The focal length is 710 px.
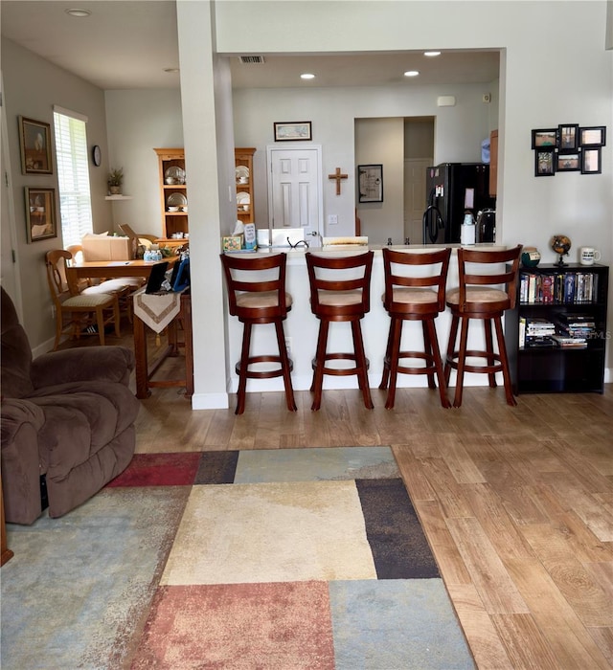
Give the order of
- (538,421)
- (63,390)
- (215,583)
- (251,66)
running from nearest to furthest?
(215,583) → (63,390) → (538,421) → (251,66)

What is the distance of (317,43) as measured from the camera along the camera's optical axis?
15.1ft

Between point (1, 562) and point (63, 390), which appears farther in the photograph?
point (63, 390)

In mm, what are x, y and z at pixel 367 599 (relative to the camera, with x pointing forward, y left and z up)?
(2395, -204, -888)

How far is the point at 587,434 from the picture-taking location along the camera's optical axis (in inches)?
157

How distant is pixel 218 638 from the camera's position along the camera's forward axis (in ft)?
7.23

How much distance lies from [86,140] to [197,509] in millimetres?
6017

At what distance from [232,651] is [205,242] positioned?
9.40ft

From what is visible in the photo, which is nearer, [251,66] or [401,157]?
[251,66]

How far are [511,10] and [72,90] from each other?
479 centimetres

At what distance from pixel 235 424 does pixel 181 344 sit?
2161 mm

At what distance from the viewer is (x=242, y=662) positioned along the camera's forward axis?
2.09m

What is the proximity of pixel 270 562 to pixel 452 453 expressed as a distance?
1419 millimetres

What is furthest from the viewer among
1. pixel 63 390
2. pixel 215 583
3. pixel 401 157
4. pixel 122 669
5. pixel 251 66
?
pixel 401 157

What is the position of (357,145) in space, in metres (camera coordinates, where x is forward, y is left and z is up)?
(9.87, -0.71, 2.63)

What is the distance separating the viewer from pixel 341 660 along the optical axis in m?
2.08

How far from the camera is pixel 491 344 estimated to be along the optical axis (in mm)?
4844

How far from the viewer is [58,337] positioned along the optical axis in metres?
6.50

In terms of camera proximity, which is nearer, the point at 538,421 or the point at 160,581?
the point at 160,581

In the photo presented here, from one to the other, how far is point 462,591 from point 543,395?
2.60 meters

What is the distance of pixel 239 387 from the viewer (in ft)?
14.9

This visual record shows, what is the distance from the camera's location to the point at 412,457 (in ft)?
12.1

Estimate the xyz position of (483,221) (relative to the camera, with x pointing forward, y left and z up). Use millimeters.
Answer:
(6527, -1616, 1038)
